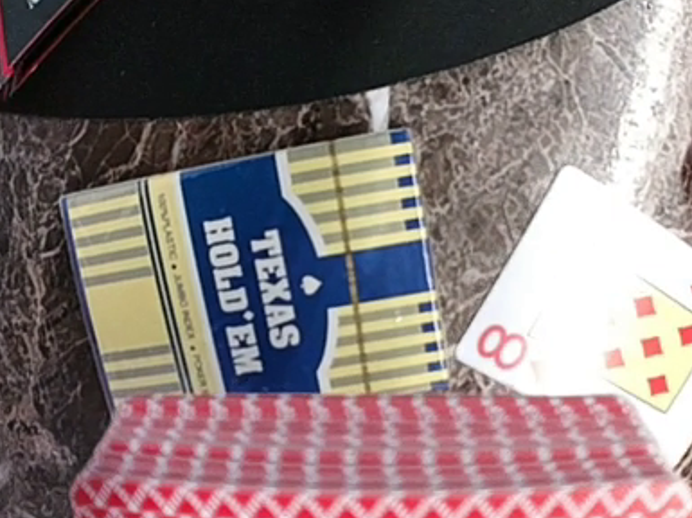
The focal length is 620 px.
### Calculate the distance from pixel (509, 26) to pixel (268, 81). (Unit: cm)
roughly 6.6 cm

### Work out how far pixel (268, 81) is from the camera's viewpoint. (Unit: cm)
roughly 15.7 cm

### what is distance of pixel (114, 209) to the camera
(Unit: cm)
roughly 14.6 cm

